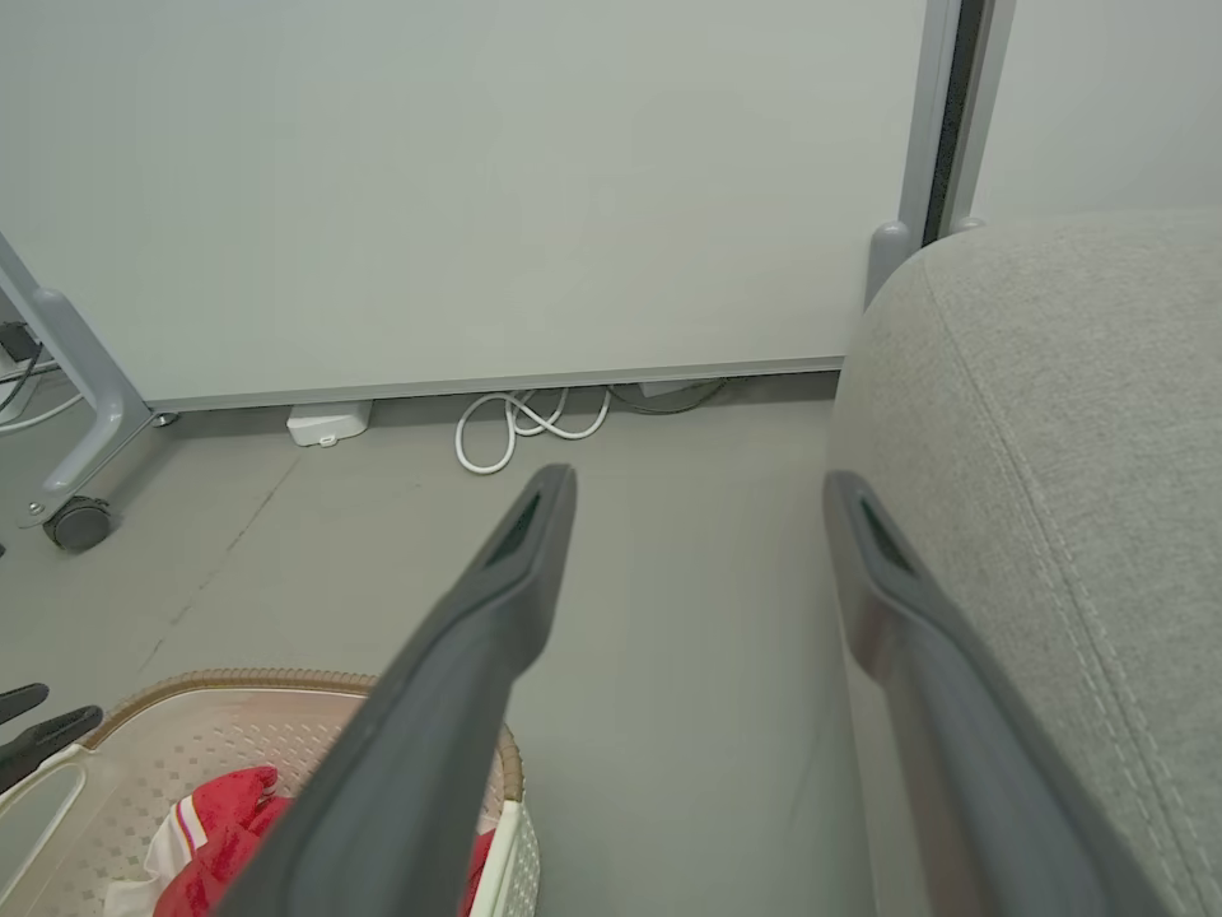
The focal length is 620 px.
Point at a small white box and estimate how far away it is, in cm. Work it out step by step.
Position in the image: (329, 422)
Endpoints: (287, 427), (368, 422)
Size in pixels = √((368 - 287)² + (427 - 422)²) = 81 px
Physical size ≈ 9.8 cm
Depth = focal length · physical size / size in pixels = 620 · 9.8 / 81 = 75.0 cm
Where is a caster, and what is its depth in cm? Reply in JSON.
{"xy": [82, 522], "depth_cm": 67.0}
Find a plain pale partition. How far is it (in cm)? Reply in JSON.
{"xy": [467, 192], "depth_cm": 60.1}
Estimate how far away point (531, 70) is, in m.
0.532
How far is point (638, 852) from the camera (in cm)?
43.0
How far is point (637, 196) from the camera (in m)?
0.606
